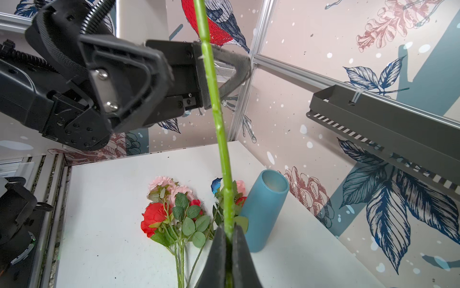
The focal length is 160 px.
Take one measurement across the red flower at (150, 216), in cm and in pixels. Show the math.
Physical span ≈ 4.4 cm
Endpoints: (144, 212), (159, 223)
Span in pixels = √((159 - 144)² + (223 - 212)²) = 19 px
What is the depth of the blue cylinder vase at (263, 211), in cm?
36.4
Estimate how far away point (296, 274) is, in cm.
42.8
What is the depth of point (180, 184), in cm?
57.6
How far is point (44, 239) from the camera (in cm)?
35.8
